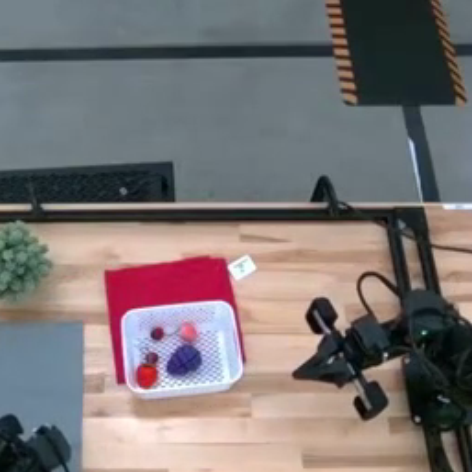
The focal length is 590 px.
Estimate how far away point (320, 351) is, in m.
0.861
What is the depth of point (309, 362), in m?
0.856
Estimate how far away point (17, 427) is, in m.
0.916
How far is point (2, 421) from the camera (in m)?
0.917
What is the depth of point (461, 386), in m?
0.901
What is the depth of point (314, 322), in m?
0.930
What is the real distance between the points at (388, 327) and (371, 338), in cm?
8.4
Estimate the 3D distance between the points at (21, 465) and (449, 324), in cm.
61.0
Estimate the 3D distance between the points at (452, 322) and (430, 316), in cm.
3.4
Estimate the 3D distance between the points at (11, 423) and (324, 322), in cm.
50.9
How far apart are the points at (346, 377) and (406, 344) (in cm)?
10.9
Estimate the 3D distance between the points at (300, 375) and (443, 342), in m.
0.222
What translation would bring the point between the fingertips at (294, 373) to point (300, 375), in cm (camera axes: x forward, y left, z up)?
-0.7, -0.7, -0.2
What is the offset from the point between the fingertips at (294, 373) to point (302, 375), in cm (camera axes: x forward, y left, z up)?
-0.7, -0.9, -0.2
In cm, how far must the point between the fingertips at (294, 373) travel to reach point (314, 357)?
3.9
